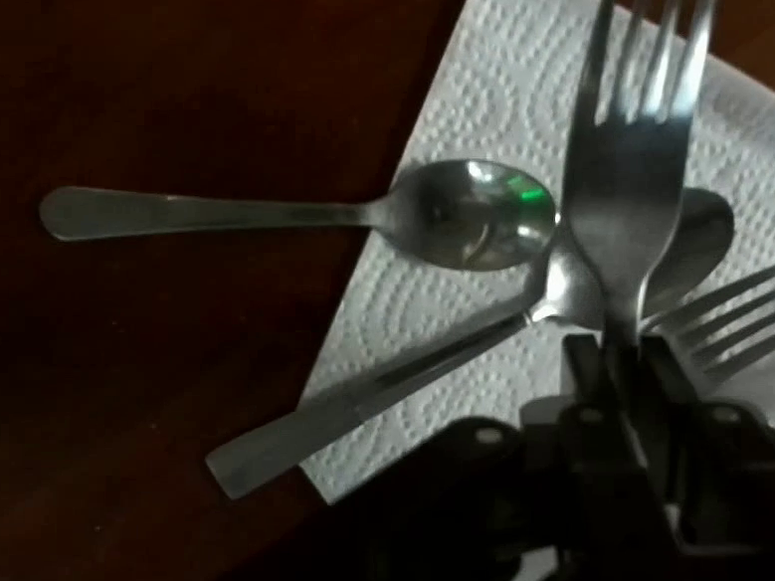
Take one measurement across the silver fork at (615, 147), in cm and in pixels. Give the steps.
Physical size ≈ 2.5 cm
Edge pixels: (568, 139), (685, 160)
Size in the image = √((685 − 568)² + (160 − 139)²) = 119 px
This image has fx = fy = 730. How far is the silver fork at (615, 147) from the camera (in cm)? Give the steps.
Distance = focal length × physical size ÷ size in the image = 730 × 2.5 ÷ 119 = 15.3 cm
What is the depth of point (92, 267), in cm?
19.3
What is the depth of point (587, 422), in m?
0.124
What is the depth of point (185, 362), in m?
0.201
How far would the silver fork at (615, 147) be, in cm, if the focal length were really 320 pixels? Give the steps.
Distance = focal length × physical size ÷ size in the image = 320 × 2.5 ÷ 119 = 6.7 cm
